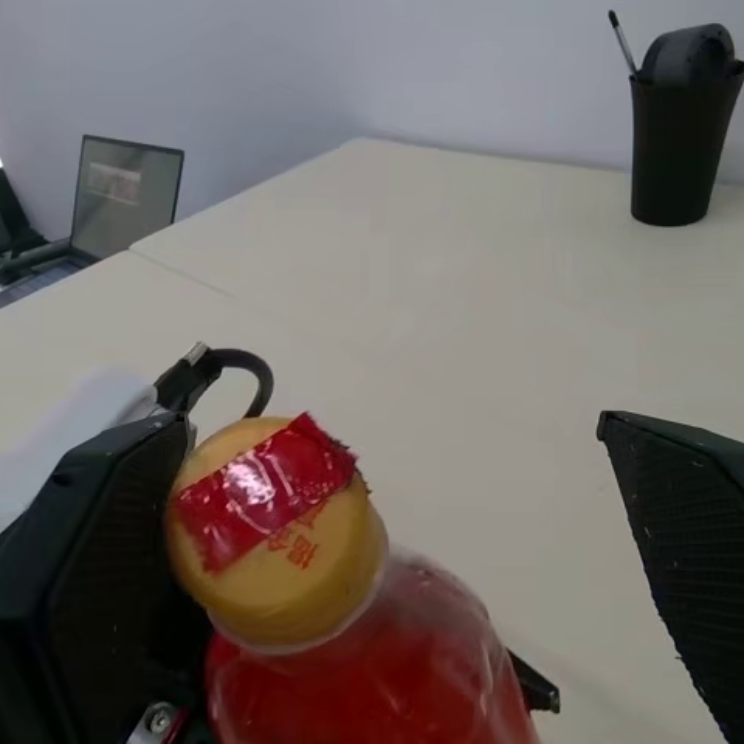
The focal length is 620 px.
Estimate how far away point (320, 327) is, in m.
0.50
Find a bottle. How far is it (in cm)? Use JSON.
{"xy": [347, 639], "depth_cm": 9.0}
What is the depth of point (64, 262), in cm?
104.7
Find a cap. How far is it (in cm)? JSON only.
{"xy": [293, 589], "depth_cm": 8.0}
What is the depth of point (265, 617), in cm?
8.0
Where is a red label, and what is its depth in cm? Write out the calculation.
Location: (296, 468)
Opposite edges: (192, 536), (334, 442)
Span in the image = √((334 − 192)² + (536 − 442)²) = 170 px
True span ≈ 2.4 cm
Distance from the camera = focal length × true span ÷ span in the image = 620 × 2.4 ÷ 170 = 8.8 cm
